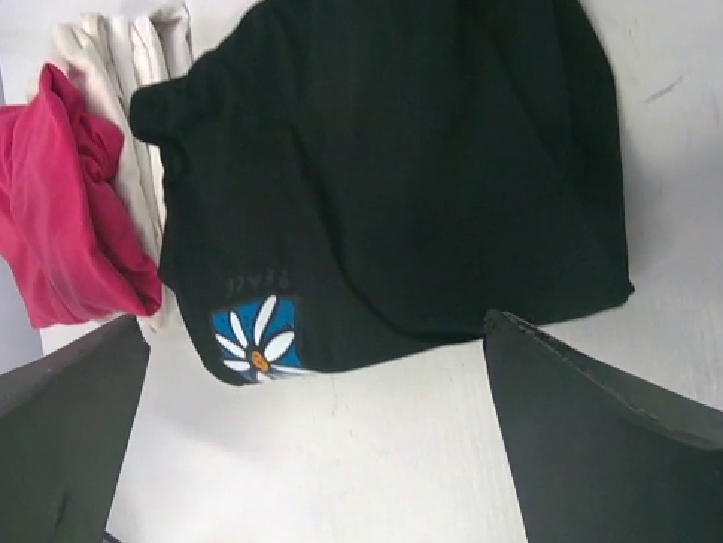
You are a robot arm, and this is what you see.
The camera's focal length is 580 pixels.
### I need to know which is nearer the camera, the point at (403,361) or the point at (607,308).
point at (607,308)

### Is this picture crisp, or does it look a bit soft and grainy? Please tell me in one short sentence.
It looks a bit soft and grainy, though the main items are still easy to make out.

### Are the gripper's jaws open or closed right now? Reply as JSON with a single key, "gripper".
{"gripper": "open"}

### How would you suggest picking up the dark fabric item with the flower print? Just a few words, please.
Pinch an edge and lift gently.

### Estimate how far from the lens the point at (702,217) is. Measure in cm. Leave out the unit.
20.7

